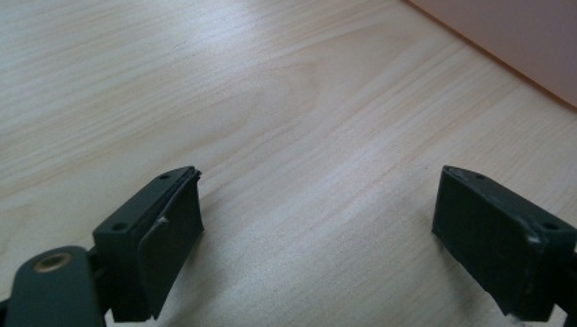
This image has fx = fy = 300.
Question: Estimate how far from the lens the surface at column 427, row 179 is. Measure in centimetres. Answer in JSON.
Answer: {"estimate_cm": 11.2}

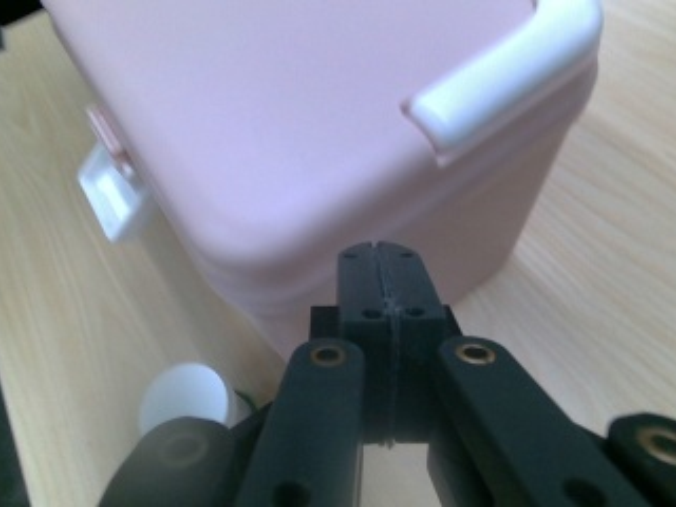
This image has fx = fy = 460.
Question: Estimate how far from the lens the surface at column 161, row 451 is. Measure in centimetres. Answer in JSON.
Answer: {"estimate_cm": 5.5}

